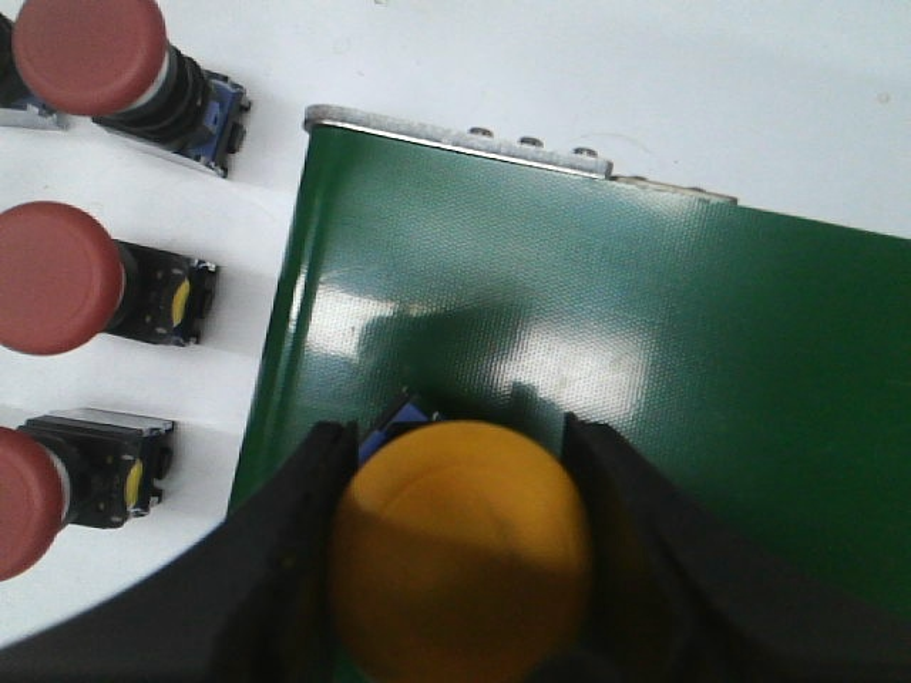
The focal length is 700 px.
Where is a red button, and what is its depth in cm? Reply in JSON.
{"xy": [61, 271], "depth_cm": 17.0}
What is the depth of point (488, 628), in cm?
9.7
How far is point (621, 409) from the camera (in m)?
0.174
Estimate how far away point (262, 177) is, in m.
0.247
